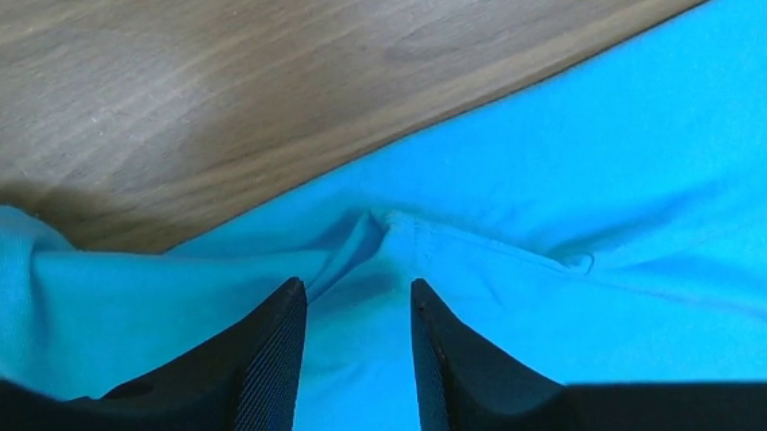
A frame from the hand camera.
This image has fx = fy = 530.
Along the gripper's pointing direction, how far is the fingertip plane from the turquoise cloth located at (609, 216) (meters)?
0.051m.
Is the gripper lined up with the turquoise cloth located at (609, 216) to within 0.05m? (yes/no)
No.
